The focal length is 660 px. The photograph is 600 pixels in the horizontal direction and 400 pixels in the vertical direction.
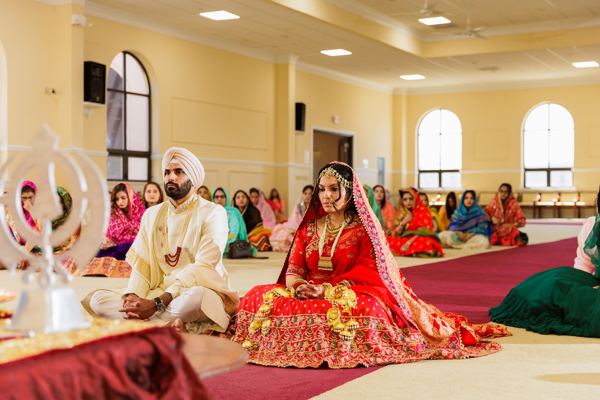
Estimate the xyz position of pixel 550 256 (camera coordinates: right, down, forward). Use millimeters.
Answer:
(3196, 723, 8492)

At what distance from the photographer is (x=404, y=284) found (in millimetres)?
3471

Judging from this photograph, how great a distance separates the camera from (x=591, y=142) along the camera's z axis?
15.7 meters

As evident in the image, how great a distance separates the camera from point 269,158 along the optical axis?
41.5 ft

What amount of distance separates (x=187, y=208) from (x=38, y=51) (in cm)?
574

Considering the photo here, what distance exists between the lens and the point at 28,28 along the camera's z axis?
817cm

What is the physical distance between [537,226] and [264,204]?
7.30 metres

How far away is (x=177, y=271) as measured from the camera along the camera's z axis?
11.5 feet

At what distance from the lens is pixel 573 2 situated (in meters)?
10.2

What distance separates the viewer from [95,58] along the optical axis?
901 cm

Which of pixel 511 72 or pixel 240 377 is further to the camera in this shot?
pixel 511 72

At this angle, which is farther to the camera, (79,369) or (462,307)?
(462,307)

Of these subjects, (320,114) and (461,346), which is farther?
(320,114)

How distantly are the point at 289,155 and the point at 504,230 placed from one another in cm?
430

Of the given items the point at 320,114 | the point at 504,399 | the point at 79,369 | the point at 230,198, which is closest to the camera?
the point at 79,369

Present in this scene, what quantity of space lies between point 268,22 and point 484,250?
4.62m

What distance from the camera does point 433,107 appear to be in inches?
673

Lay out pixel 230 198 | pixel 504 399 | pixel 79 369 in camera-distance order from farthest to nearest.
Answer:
pixel 230 198 → pixel 504 399 → pixel 79 369

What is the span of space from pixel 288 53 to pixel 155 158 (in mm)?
3639

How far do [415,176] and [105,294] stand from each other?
14641mm

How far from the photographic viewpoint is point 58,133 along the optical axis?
8.41 metres

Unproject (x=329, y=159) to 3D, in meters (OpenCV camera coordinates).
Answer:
(0.77, -1.07, 17.66)

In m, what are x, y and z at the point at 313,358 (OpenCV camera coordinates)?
(0.06, 0.73, 3.06)
